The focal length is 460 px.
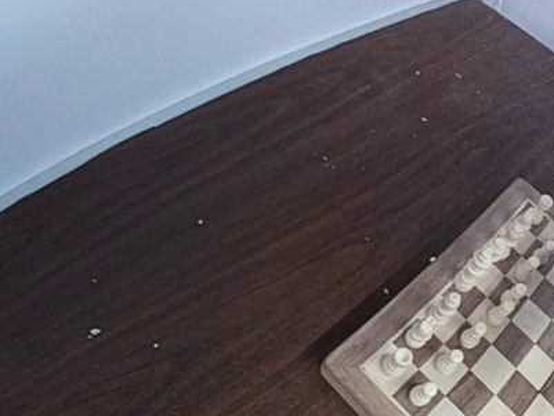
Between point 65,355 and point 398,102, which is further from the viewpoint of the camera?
point 398,102

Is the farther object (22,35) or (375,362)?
(22,35)

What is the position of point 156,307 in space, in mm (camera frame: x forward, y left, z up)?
(378, 101, -83)

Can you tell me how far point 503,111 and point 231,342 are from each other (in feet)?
1.416

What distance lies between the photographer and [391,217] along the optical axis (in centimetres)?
43.6

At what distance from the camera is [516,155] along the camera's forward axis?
49.1 cm

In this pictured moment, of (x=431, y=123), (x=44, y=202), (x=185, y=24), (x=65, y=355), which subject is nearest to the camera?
(x=65, y=355)

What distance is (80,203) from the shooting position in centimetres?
43.4

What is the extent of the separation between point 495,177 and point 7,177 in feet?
1.731

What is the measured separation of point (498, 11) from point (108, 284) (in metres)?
0.782

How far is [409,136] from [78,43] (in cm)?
35.9

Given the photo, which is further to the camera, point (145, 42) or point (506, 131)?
point (506, 131)

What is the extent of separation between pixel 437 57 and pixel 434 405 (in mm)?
457

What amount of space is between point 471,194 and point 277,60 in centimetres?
29.1

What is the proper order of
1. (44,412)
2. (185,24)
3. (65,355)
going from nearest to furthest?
1. (44,412)
2. (65,355)
3. (185,24)

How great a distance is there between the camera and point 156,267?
39.9cm

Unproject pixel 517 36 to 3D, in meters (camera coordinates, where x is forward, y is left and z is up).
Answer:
(0.642, -0.381, 0.274)

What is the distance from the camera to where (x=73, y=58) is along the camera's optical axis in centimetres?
40.7

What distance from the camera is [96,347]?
354mm

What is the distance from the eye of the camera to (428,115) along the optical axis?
1.705ft

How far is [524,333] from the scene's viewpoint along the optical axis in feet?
1.132

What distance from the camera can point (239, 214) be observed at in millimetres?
432

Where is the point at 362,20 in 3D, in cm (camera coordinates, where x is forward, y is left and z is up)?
(63.3, -12.4, 27.3)
